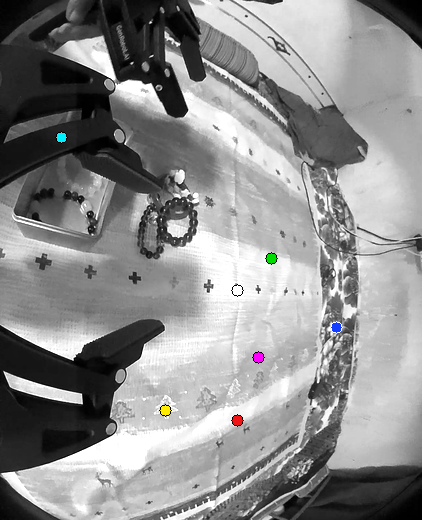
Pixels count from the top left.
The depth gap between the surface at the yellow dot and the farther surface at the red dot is 81 mm.
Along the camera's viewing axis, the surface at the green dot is 426 mm out.
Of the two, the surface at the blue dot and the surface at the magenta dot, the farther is the surface at the blue dot.
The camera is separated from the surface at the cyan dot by 41 mm.
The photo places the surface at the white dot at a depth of 341 mm.
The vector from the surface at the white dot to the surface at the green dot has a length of 135 mm.
